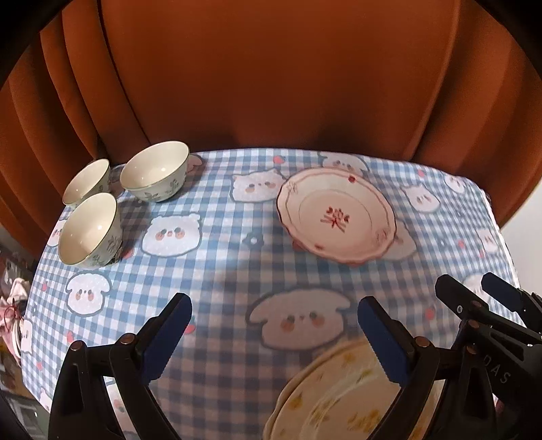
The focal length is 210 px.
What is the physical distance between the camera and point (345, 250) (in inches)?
10.68

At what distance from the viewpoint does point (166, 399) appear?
162 mm

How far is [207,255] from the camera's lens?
270 millimetres

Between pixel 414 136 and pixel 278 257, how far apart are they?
1.294 feet

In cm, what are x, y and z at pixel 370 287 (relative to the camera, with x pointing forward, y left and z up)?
(25.0, -12.9, -6.7)

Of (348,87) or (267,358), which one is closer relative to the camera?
(267,358)

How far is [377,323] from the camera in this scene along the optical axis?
0.083 metres

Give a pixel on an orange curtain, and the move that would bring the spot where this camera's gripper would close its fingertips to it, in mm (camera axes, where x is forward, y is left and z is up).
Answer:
(271,85), offset (160, 3, 295)

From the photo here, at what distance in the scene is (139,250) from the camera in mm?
272

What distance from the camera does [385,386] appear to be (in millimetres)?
161

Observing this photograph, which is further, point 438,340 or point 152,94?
point 152,94

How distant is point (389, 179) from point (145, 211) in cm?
48.4

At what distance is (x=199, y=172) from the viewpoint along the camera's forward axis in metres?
0.368

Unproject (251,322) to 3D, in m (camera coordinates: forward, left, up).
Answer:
(0.225, 0.025, -0.099)

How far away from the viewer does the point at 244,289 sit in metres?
0.248

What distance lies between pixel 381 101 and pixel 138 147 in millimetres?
518

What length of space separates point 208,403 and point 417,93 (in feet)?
1.904

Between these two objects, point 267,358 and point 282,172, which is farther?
point 282,172
